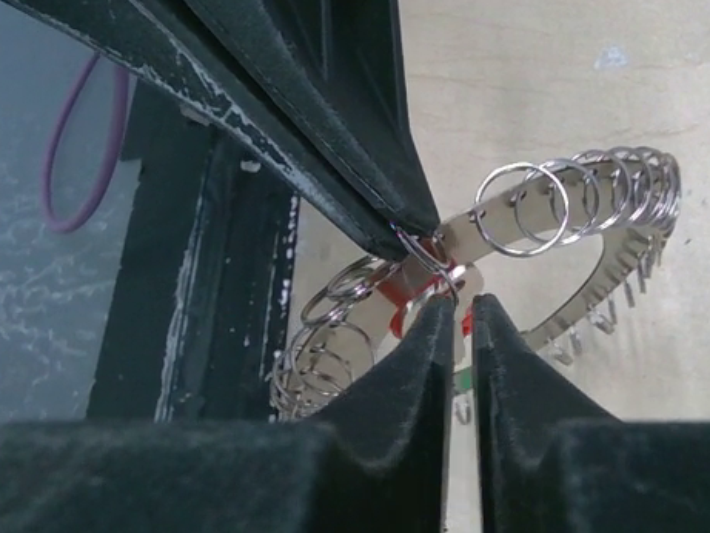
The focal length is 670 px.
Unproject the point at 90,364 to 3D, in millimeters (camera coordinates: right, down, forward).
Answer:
(-142, 53, 397)

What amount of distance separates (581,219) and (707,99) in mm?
196

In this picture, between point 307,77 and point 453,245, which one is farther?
point 453,245

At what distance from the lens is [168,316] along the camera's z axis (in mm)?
386

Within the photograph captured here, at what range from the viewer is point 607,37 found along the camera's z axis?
34.3 centimetres

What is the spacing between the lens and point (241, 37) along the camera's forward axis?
13.3cm

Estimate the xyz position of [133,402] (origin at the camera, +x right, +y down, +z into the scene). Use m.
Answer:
(-0.113, 0.070, 0.375)

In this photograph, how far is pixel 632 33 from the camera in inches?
13.31

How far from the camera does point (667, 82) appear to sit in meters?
0.320

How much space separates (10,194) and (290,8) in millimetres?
383

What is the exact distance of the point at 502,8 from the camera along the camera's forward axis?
379mm

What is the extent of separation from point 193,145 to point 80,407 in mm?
161

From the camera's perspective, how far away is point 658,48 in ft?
1.078

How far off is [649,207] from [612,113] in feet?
0.559

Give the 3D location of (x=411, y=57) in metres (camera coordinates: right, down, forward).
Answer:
(0.035, -0.124, 0.394)

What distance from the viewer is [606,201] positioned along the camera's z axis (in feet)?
0.559

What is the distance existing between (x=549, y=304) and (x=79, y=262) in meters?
0.280

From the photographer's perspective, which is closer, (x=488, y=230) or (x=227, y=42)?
(x=227, y=42)

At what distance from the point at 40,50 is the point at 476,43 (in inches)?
12.95

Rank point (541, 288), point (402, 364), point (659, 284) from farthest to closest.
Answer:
point (541, 288) → point (659, 284) → point (402, 364)

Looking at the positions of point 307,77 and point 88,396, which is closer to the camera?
point 307,77

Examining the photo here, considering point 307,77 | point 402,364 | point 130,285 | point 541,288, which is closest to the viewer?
point 402,364

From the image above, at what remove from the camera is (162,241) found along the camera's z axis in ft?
1.340
